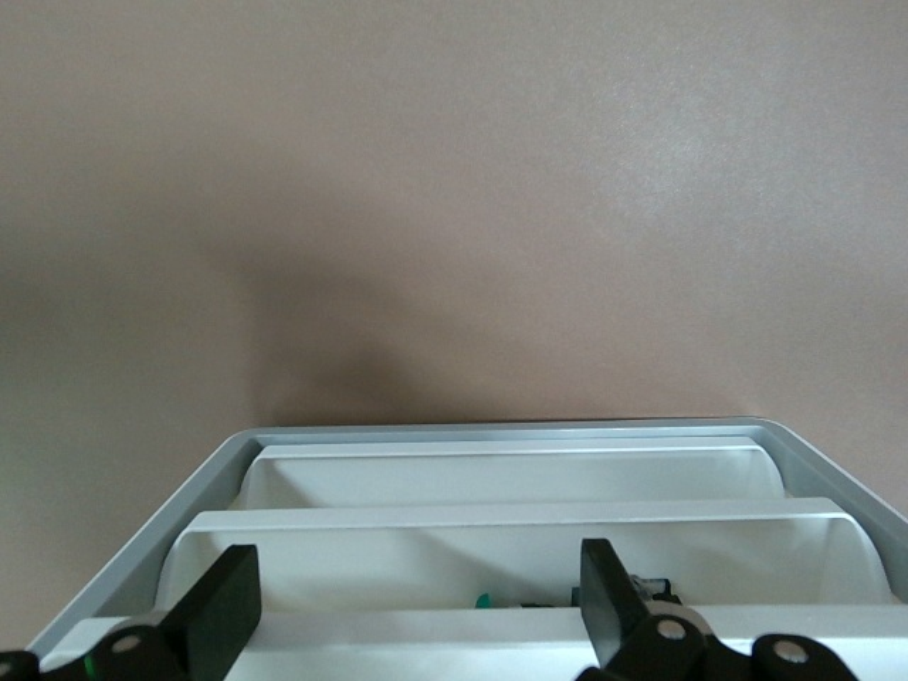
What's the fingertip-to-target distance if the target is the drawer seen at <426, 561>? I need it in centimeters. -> approx. 4.4 cm
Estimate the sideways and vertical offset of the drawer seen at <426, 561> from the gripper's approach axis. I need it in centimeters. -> left by 0.2 cm / down by 2.1 cm
